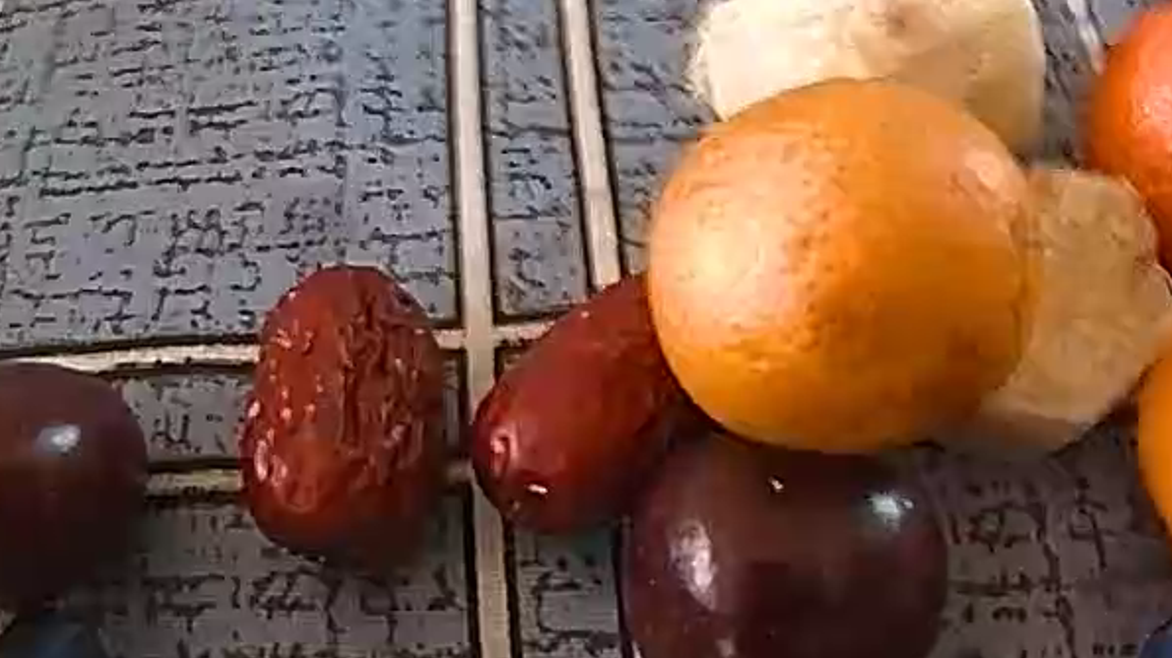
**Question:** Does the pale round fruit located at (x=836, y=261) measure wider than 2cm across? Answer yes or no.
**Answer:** Yes.

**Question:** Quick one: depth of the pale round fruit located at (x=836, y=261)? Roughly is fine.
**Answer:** 9cm.

